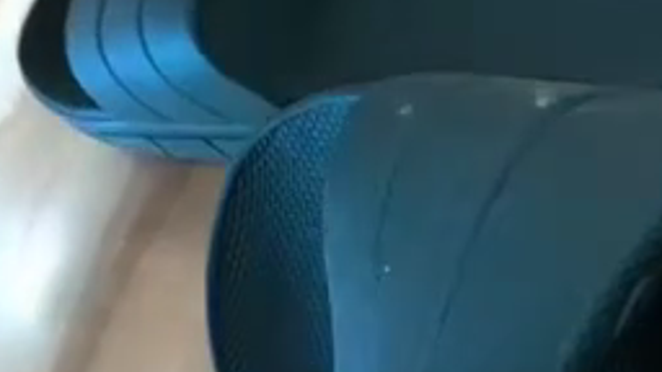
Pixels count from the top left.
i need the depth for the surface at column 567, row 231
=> 8 centimeters
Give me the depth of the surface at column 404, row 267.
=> 10 centimeters
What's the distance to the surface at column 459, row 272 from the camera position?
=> 9 centimeters
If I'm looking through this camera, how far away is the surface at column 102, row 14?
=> 24 centimeters
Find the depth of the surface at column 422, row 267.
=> 10 centimeters
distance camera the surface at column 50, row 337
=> 27 centimeters
